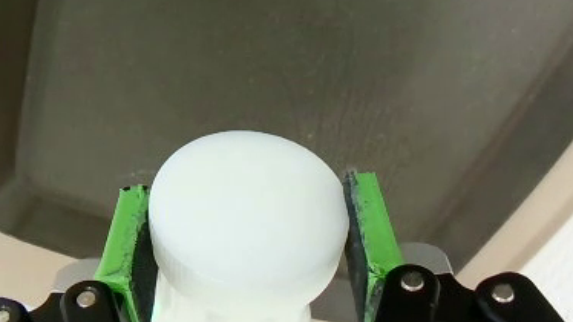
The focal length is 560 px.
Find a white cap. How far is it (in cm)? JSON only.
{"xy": [247, 206], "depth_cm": 13.4}
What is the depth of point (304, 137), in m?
0.289
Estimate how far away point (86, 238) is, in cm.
32.6
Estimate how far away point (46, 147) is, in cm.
30.1
